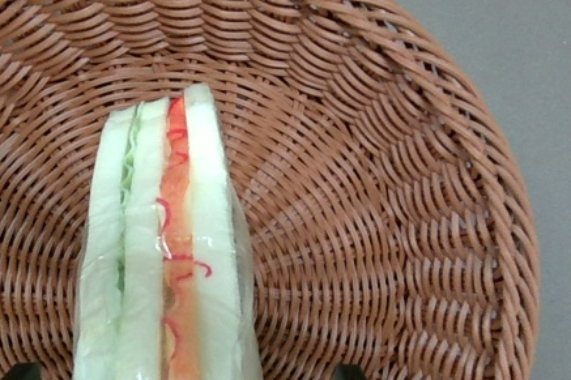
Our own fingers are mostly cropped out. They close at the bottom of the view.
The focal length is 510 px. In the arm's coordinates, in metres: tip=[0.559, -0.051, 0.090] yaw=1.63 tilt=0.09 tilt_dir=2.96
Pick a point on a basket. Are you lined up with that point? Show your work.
Basket: pixel (375, 175)
Where the gripper would land: (192, 374)
Error right in the image ≈ 0.083 m
Error up in the image ≈ 0.062 m
Image right, in the arm's axes = (cos(yaw), sin(yaw)) = (cos(1.63), sin(1.63)) = (-0.059, 0.998)
Image up, in the arm's axes = (-sin(yaw), cos(yaw)) = (-0.998, -0.059)
Move = error right * image right + error up * image up = 0.083 * (-0.059, 0.998) + 0.062 * (-0.998, -0.059) = (-0.067, 0.079) m
Goal = tip + move = (0.559, -0.051) + (-0.067, 0.079) = (0.492, 0.028) m
Length of the move = sqrt((-0.067)^2 + 0.079^2) = 0.104 m
Lined up (within 0.02 m)? 0.104 >= 0.02, so no
